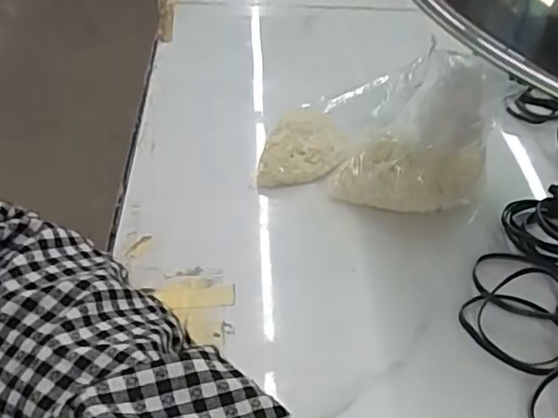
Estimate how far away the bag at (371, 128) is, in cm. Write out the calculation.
Edge pixels: (257, 185), (515, 89)
Actual span ~ 18.6 cm
Span in the image = sqrt((515 - 257)**2 + (185 - 89)**2) = 275 px
Focal length ~ 580 px
Depth = focal length * actual span / span in the image = 580 * 18.6 / 275 = 39.2 cm
